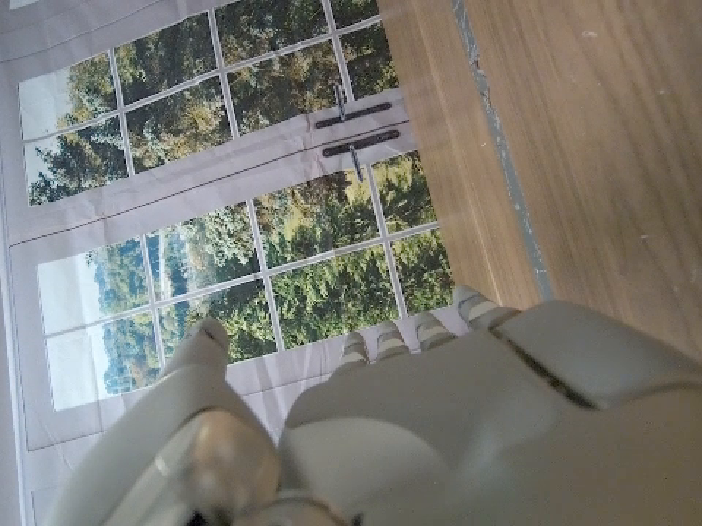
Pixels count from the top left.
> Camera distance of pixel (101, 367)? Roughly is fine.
51 centimetres.
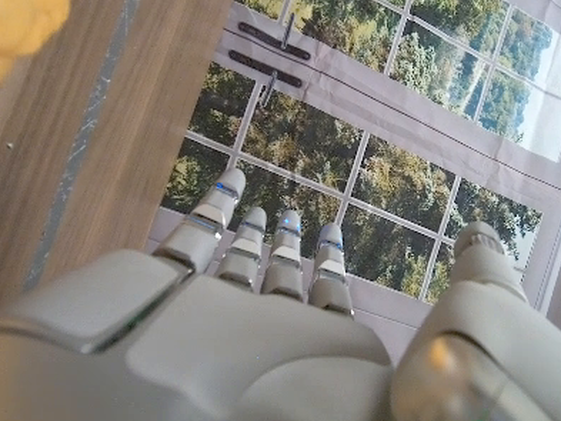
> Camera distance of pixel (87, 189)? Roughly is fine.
31 centimetres.
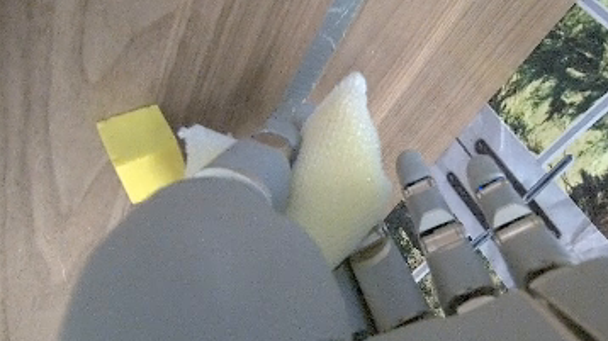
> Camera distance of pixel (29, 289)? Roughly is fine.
21 centimetres.
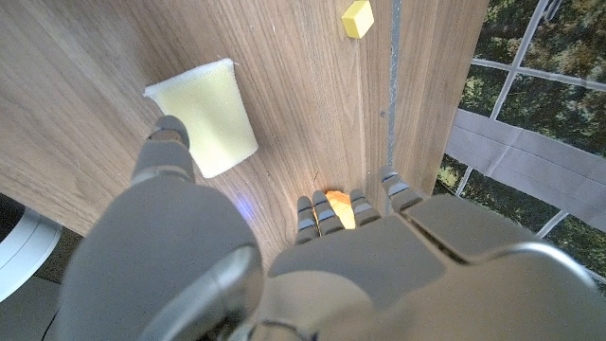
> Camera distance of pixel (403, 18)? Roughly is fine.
32 centimetres.
